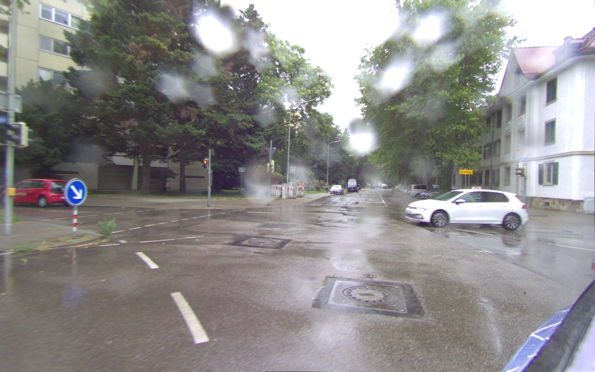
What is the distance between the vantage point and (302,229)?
388 inches

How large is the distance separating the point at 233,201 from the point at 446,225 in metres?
15.1

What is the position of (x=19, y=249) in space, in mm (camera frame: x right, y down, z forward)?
(-6028, 1423, 6754)

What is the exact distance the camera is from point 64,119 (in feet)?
77.7

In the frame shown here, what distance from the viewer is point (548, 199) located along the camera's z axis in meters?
22.9

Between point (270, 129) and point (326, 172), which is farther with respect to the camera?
point (326, 172)

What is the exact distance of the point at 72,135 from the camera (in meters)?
25.8

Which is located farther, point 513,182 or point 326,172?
point 326,172

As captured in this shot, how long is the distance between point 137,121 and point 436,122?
79.4 feet

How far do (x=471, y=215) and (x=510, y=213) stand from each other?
145 cm

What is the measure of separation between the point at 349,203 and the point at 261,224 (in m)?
14.3

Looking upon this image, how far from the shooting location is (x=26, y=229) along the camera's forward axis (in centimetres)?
902

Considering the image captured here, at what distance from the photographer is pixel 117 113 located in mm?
20852

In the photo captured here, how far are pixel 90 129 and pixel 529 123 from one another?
3557 centimetres

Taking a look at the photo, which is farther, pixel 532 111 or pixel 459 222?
pixel 532 111

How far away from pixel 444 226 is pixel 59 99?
94.4ft

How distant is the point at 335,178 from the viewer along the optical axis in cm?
7183

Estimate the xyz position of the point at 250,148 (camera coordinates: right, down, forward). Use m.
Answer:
(-3.39, -2.63, 24.43)

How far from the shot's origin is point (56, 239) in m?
7.43

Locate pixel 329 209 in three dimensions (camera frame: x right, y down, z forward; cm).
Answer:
(217, 158, 1855)

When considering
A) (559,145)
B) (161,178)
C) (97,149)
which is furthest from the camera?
(161,178)

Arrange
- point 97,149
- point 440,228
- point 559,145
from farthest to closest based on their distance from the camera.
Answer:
point 97,149 → point 559,145 → point 440,228

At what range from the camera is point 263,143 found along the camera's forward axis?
80.6 feet
